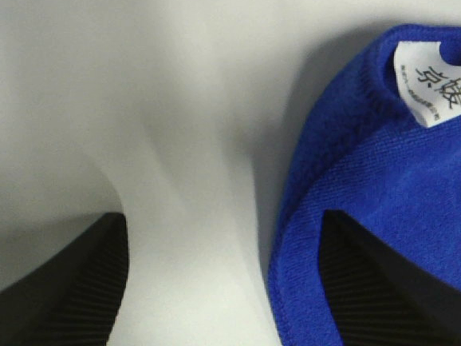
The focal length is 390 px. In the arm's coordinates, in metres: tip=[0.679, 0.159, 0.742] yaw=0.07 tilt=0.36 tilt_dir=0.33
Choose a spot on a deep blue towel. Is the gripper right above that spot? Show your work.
Deep blue towel: at (404, 177)
Where the gripper would land: (208, 222)
Offset right in the picture ≈ 0.074 m
Offset up in the picture ≈ 0.011 m
Picture right, in the arm's axes = (cos(yaw), sin(yaw)) = (cos(0.07), sin(0.07)) = (0.998, 0.070)
Picture up, in the arm's axes = (-sin(yaw), cos(yaw)) = (-0.070, 0.998)
Move = offset right × picture right + offset up × picture up = 0.074 × (0.998, 0.070) + 0.011 × (-0.070, 0.998) = (0.073, 0.016) m
New position = tip + move = (0.679, 0.159) + (0.073, 0.016) = (0.752, 0.175) m
Length of the move = √(0.073² + 0.016²) = 0.075 m
Lined up (within 0.02 m)? 0.075 ≥ 0.02, so no
